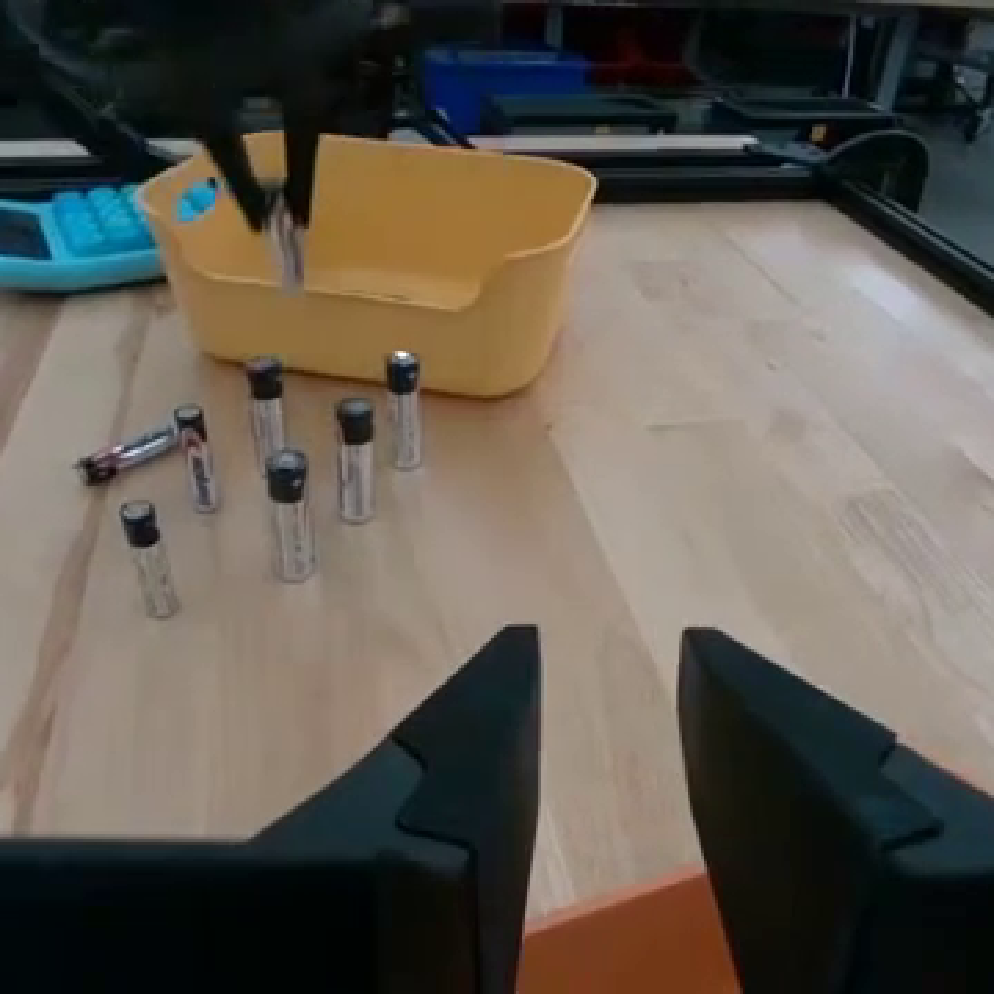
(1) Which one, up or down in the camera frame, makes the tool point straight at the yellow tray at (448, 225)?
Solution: up
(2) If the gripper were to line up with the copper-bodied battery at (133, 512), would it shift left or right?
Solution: left
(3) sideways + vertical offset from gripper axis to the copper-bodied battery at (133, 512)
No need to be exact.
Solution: 133 millimeters to the left / 43 millimeters down
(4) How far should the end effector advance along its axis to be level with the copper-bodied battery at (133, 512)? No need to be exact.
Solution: approximately 159 millimeters
